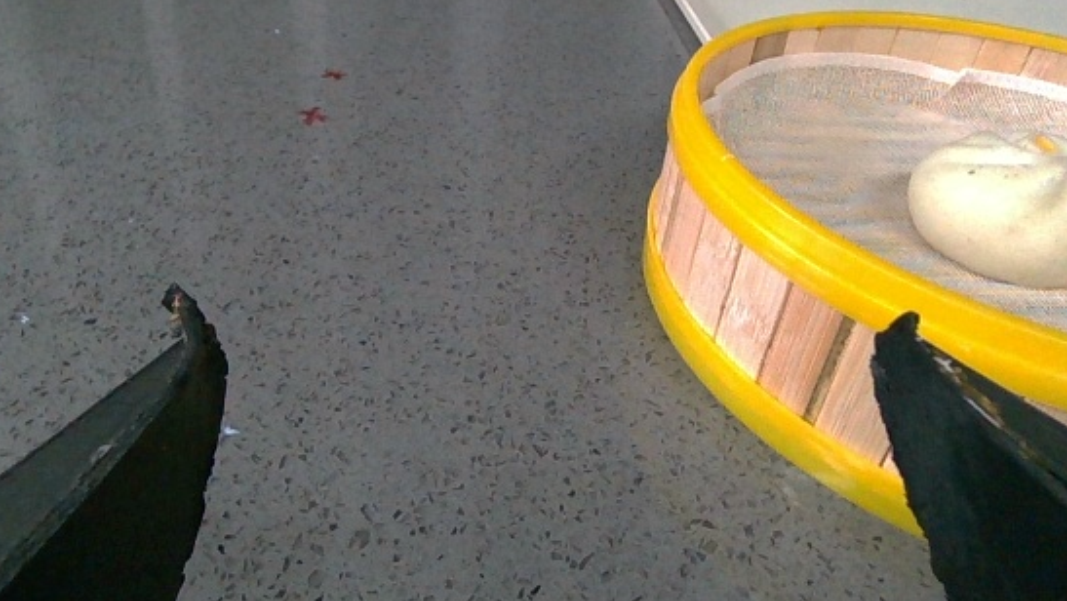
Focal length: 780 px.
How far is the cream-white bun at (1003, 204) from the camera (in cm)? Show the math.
Physical span ≈ 4.5 cm
Endpoints: (1003, 139), (1003, 280)
Span in pixels = 280 - 139 = 141 px
Depth = focal length × physical span / span in pixels = 780 × 4.5 / 141 = 24.9 cm
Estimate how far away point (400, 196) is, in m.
0.32
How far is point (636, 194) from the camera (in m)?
0.33
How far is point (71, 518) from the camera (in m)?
0.07
